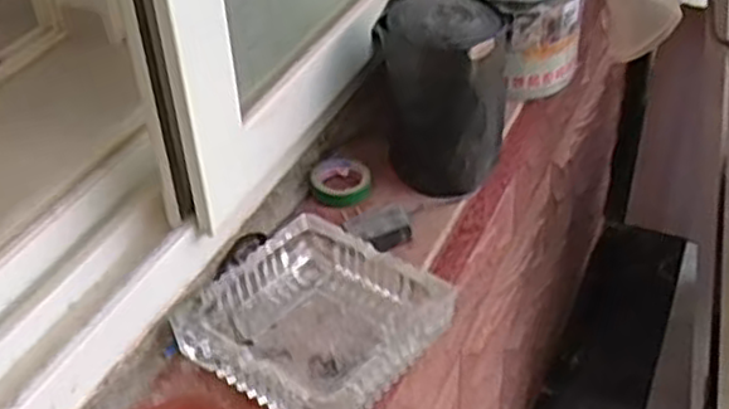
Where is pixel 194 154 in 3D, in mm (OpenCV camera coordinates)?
(-113, -34, 583)

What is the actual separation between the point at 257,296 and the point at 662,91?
151.5 cm

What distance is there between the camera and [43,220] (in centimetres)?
59.4

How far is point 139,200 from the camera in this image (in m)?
0.64

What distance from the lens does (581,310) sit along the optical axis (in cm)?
197.8

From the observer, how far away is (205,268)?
65.6 centimetres

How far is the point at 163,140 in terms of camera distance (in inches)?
23.34

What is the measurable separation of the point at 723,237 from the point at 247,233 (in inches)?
28.36

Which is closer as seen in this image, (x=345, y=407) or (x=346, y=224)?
(x=345, y=407)

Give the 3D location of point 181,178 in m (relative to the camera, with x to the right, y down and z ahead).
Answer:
(-0.125, -0.018, 0.601)

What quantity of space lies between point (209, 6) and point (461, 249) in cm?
35.5

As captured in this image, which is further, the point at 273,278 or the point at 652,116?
the point at 652,116

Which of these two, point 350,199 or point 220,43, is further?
point 350,199

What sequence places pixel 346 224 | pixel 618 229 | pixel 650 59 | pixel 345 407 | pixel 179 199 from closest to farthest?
pixel 345 407 → pixel 179 199 → pixel 346 224 → pixel 650 59 → pixel 618 229

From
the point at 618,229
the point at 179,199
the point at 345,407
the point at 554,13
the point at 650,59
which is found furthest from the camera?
the point at 618,229

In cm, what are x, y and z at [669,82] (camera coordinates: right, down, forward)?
(67.7, -27.1, 189.8)

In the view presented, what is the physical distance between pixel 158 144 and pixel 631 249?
1.74 meters

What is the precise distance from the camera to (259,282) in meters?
0.66

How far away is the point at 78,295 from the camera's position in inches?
23.55

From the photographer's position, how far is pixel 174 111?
1.856ft

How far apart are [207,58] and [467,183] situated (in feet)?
0.93

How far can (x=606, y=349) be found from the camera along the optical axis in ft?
6.41

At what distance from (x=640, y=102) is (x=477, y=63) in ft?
4.76
